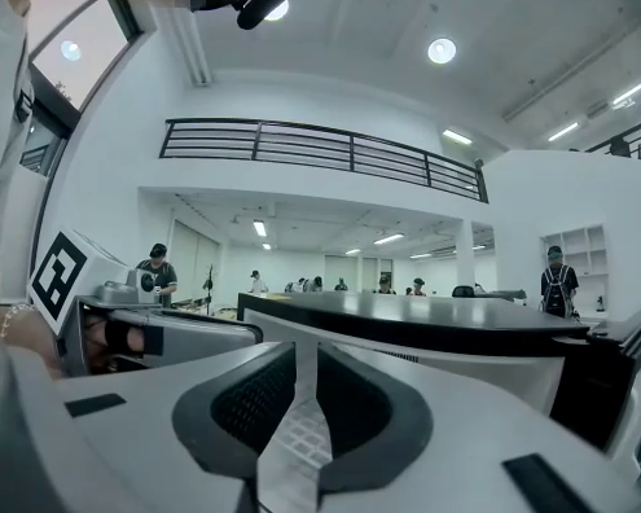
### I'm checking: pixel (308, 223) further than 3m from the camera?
Yes

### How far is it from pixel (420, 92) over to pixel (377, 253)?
3.92m

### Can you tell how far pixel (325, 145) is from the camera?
2.88m

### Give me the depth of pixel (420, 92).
2.99m

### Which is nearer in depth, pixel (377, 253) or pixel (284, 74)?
Pixel (284, 74)

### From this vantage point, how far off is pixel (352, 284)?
5.31m

